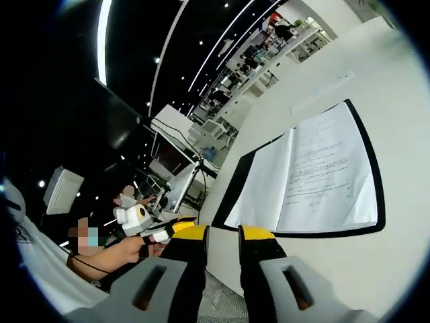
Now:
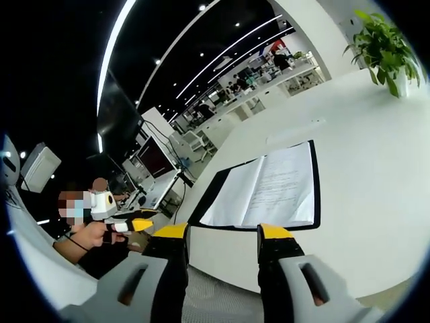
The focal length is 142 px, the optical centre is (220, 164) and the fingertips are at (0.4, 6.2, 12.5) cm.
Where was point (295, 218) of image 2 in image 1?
[354, 218]
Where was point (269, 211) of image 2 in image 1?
[314, 208]
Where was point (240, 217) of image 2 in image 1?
[274, 218]
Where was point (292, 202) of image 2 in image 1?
[346, 192]
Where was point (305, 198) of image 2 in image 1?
[363, 184]
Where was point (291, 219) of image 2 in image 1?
[348, 219]
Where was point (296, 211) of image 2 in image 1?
[354, 207]
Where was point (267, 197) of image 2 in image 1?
[307, 186]
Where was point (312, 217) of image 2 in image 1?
[376, 214]
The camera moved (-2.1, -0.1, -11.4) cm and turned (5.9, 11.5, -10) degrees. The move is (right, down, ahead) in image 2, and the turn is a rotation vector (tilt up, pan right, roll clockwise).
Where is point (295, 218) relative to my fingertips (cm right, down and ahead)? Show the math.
Match in image 1: (354, 218)
Lens distortion: too large to triangulate
Depth by eye ≈ 25.3 cm
Right of the camera ≈ 15.6 cm
Down from the camera ≈ 11.2 cm
Offset = (right, down, depth) - fingertips = (15.6, 11.2, 25.3) - (0.4, 6.2, 12.5) = (15.2, 5.0, 12.8) cm
Between the fingers? no
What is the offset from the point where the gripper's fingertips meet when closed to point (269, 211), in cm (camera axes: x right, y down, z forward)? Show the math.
Match in image 1: (314, 208)
Lens distortion: too large to triangulate
Depth by eye ≈ 31.8 cm
Right of the camera ≈ 11.9 cm
Down from the camera ≈ 11.4 cm
Offset = (right, down, depth) - fingertips = (11.9, 11.4, 31.8) - (0.4, 6.2, 12.5) = (11.5, 5.2, 19.3) cm
Between the fingers? no
